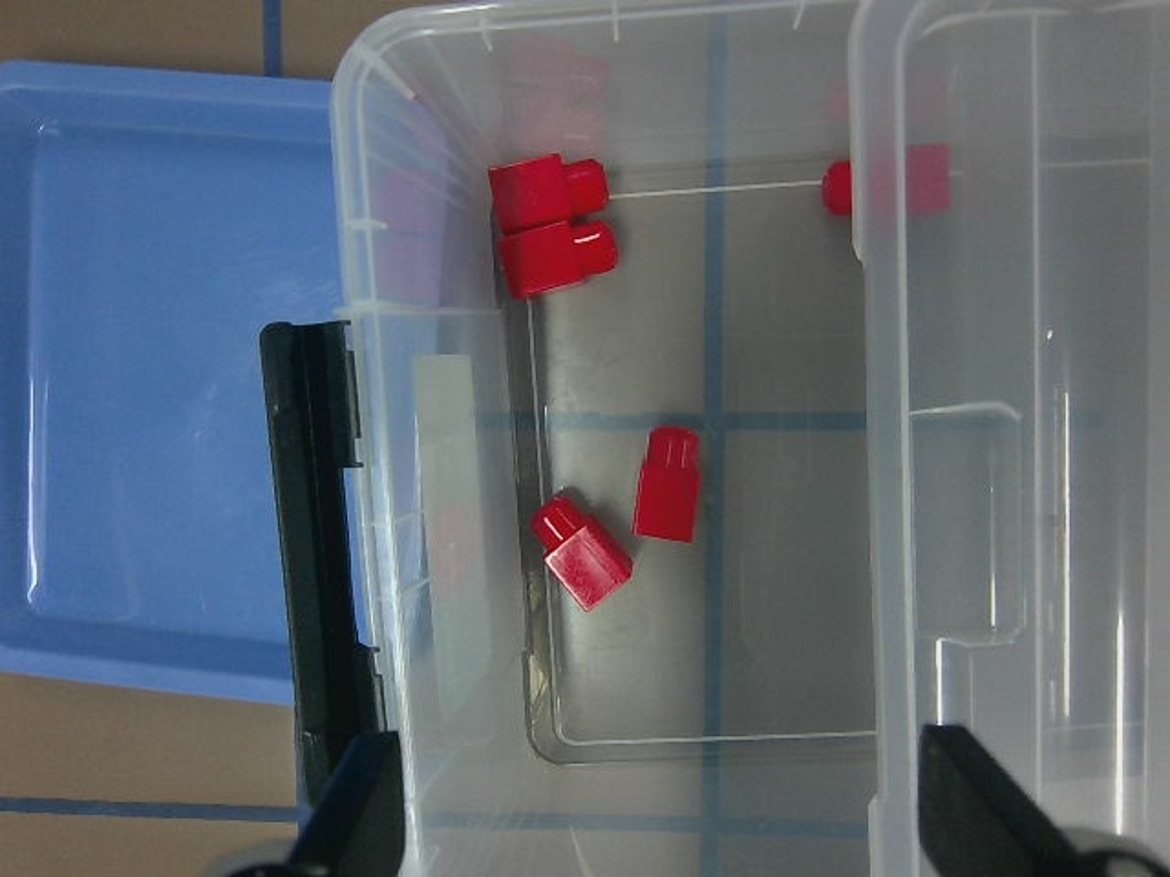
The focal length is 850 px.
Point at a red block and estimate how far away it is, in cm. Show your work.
Pixel: (587, 558)
Edges: (544, 507), (612, 590)
Apparent size = sqrt((612 - 544)^2 + (590 - 507)^2) = 107 px
Physical size: about 5.6 cm
Distance from the camera = focal length * physical size / apparent size = 850 * 5.6 / 107 = 44.5 cm
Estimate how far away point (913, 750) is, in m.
0.277
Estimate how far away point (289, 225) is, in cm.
46.4
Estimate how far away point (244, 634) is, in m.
0.490
